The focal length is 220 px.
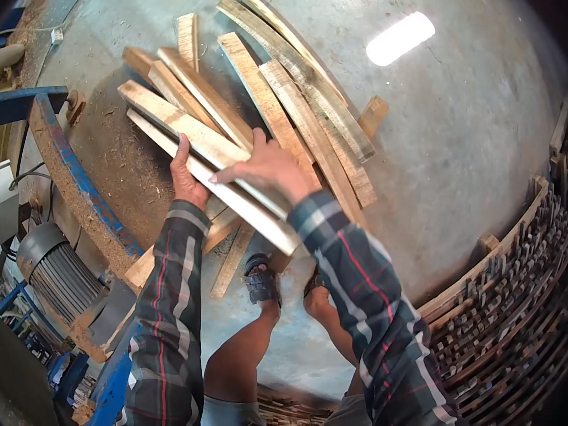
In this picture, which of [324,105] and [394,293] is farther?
[324,105]

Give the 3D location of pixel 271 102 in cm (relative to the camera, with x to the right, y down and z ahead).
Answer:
(-2.3, -24.4, 44.0)

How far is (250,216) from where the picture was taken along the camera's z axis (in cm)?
34.4

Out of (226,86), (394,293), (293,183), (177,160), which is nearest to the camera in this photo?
(394,293)

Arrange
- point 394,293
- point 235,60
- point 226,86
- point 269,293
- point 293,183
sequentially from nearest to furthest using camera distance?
1. point 394,293
2. point 293,183
3. point 235,60
4. point 226,86
5. point 269,293

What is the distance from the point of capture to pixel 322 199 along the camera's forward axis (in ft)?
0.887

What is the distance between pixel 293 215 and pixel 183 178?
0.685 feet

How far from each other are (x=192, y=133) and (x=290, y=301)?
0.647 meters

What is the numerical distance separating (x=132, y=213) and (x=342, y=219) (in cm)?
67.3

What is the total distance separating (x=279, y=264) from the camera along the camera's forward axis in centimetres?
61.1

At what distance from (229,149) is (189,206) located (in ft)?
0.387

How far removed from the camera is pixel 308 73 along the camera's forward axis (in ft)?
1.323

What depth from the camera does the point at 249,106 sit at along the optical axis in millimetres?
503

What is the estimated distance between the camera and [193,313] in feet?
0.863

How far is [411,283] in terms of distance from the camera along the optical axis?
70.2 cm

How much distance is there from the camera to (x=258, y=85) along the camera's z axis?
1.395ft

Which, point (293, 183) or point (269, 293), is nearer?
point (293, 183)

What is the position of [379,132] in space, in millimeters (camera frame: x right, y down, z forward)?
(257, -216, 518)

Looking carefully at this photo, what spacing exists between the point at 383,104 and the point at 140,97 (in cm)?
58.8

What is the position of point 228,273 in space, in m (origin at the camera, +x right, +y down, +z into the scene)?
(-0.180, 0.194, 0.673)

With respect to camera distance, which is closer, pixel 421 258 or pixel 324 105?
pixel 324 105

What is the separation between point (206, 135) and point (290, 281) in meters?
0.545

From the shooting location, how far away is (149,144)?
0.519 m
